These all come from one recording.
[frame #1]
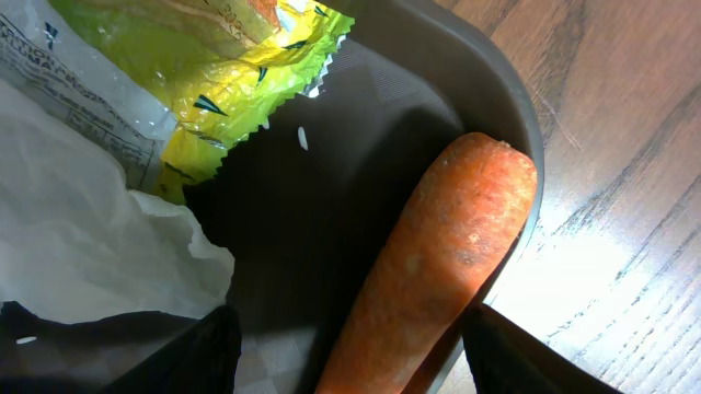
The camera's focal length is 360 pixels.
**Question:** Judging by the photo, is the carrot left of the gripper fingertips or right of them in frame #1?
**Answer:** Right.

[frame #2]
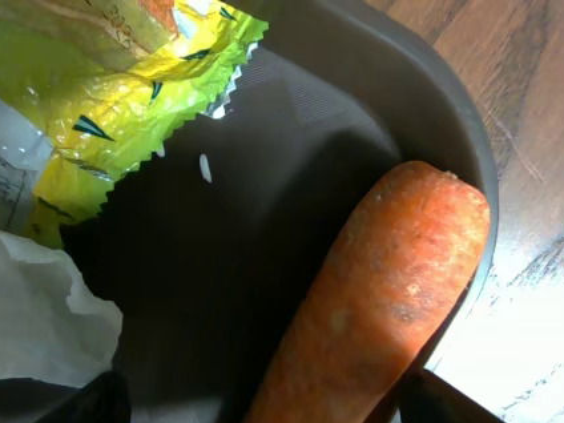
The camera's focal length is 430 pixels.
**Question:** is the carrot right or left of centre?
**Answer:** Right.

